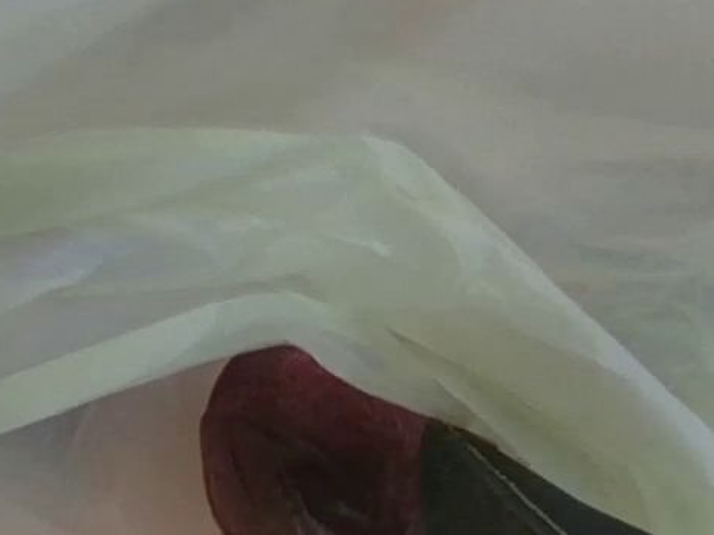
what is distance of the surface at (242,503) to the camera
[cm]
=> 16.6
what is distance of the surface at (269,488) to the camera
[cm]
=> 16.6
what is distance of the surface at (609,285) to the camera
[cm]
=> 20.3
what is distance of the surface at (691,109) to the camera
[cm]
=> 21.3
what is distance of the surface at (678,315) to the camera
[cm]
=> 20.6
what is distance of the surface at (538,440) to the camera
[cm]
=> 17.9
